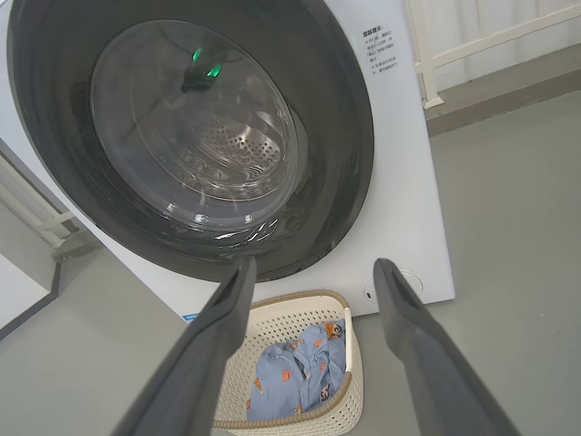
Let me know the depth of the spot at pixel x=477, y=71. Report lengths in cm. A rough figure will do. approximately 113 cm
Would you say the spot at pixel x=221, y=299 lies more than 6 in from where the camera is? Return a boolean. false
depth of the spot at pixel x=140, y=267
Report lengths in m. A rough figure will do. approximately 0.59 m
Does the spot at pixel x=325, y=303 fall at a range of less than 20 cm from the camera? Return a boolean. false
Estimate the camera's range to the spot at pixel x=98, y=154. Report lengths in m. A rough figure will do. approximately 0.45 m
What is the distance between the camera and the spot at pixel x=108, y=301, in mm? approximately 1137 mm
